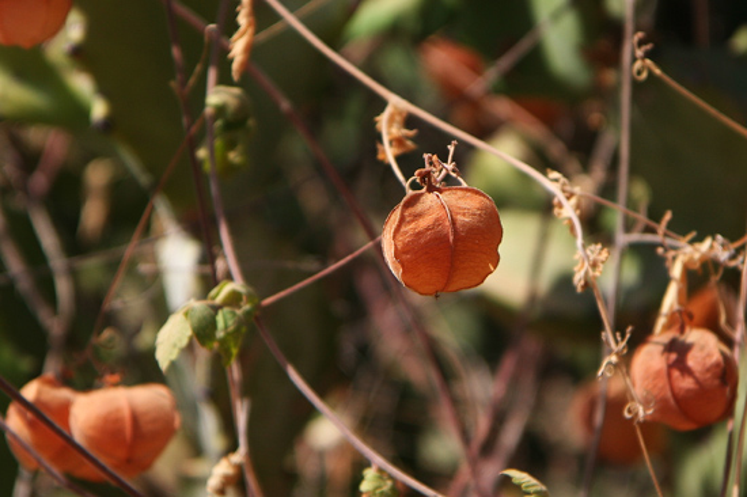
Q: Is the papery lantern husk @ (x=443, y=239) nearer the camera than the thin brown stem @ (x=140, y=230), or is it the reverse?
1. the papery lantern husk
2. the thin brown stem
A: 1
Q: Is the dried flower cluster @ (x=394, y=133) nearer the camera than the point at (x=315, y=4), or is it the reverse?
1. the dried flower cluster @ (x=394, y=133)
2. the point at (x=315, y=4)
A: 1
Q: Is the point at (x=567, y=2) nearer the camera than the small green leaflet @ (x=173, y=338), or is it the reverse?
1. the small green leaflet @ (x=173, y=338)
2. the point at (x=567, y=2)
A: 1
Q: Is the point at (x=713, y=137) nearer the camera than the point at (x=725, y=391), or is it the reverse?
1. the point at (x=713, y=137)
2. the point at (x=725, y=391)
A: 2
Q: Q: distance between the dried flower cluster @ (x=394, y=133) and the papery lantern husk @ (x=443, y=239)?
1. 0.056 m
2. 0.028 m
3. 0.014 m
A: 1
